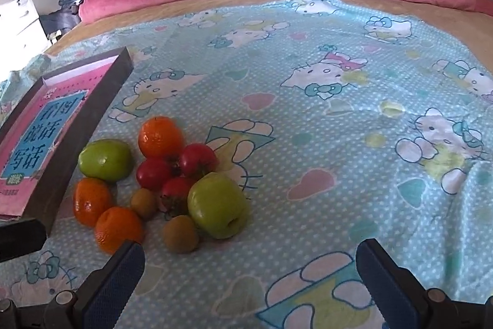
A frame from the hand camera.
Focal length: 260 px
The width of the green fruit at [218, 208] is 3.7 centimetres.
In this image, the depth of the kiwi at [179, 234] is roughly 16.1 centimetres.
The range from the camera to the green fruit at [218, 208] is 15.9 centimetres.
